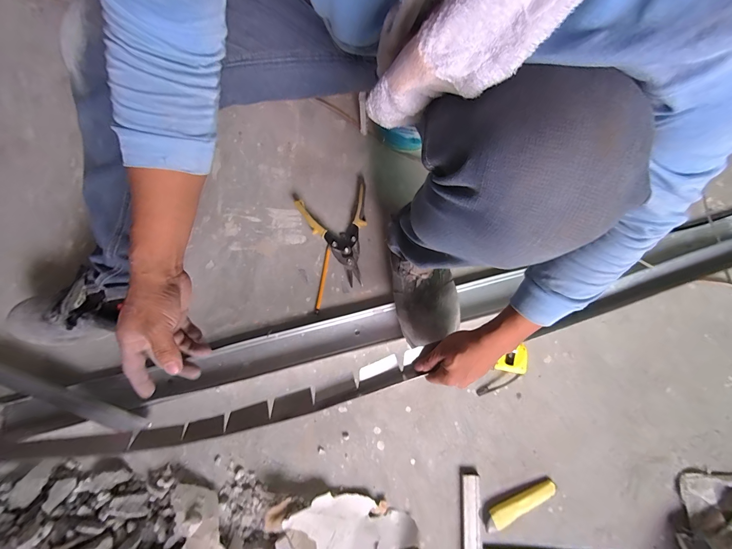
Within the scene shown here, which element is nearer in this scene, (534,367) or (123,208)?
(123,208)

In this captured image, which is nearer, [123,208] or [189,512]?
[123,208]

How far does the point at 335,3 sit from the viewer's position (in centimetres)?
28.3

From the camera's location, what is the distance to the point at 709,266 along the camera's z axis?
532 mm

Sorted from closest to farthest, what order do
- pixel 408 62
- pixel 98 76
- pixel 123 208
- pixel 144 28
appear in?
pixel 408 62, pixel 144 28, pixel 98 76, pixel 123 208

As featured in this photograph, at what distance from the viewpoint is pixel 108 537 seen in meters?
0.559

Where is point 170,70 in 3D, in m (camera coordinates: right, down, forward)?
(-0.196, -0.205, 0.311)

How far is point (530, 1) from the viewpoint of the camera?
0.168 meters

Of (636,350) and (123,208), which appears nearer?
(123,208)

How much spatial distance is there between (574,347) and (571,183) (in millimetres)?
628

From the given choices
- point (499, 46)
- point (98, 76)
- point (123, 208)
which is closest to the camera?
point (499, 46)

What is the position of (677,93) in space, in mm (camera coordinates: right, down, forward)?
(183, -106, 182)

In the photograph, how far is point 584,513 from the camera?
60.7 centimetres

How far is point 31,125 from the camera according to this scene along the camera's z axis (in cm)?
73.1

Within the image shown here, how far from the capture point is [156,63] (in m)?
0.303

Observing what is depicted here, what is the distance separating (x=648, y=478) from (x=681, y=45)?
806 mm

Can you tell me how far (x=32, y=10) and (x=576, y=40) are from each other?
49.81 inches

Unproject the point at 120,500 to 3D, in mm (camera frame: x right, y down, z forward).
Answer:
(-453, 417, 572)

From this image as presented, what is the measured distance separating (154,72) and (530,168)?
355 millimetres

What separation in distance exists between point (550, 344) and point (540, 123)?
619 mm

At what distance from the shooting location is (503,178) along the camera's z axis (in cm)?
19.8

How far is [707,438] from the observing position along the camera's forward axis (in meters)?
0.639

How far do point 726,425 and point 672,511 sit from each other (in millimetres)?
214
